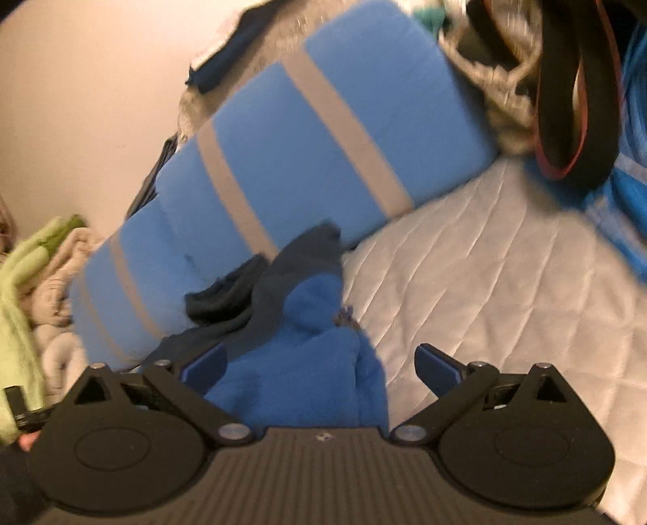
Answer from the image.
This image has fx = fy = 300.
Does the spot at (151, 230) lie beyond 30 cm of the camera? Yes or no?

Yes

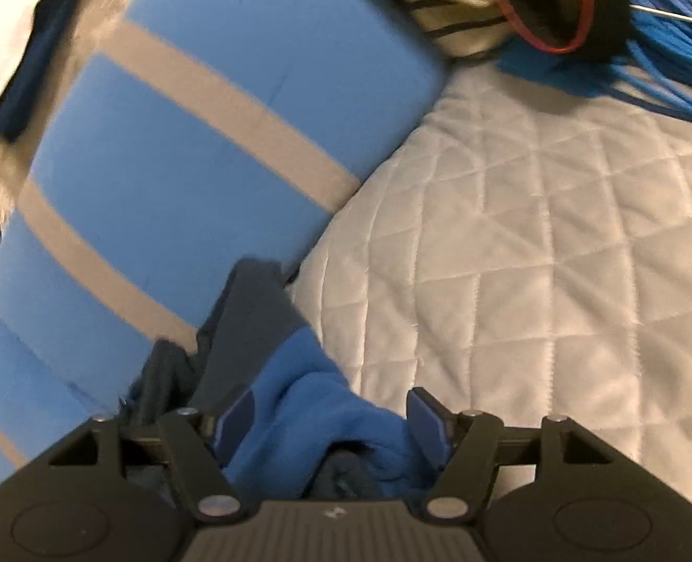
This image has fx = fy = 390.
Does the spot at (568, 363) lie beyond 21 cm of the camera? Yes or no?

No

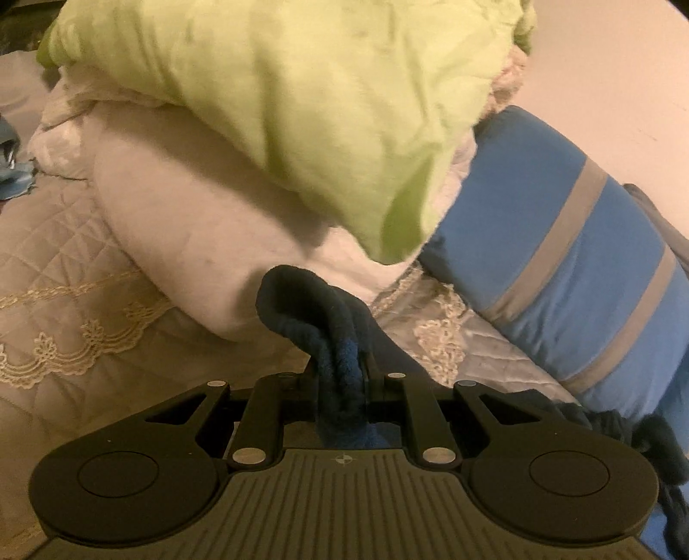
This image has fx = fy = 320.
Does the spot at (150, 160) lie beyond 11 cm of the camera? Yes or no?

Yes

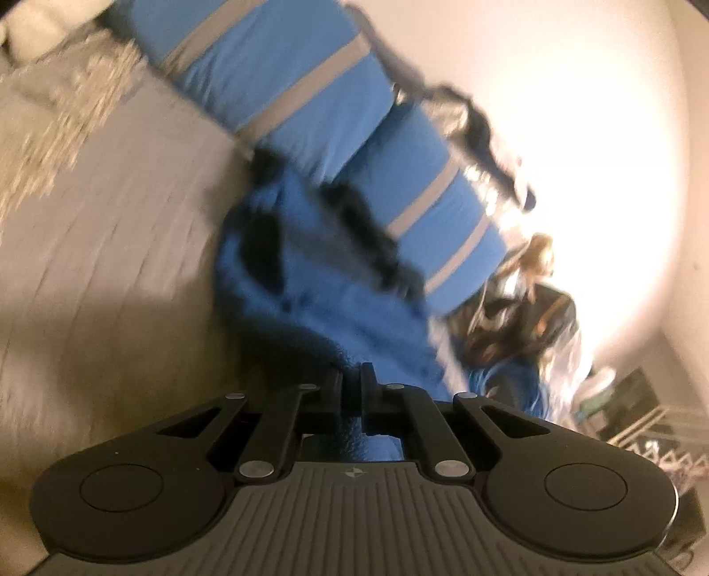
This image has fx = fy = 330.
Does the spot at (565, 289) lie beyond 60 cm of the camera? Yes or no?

Yes

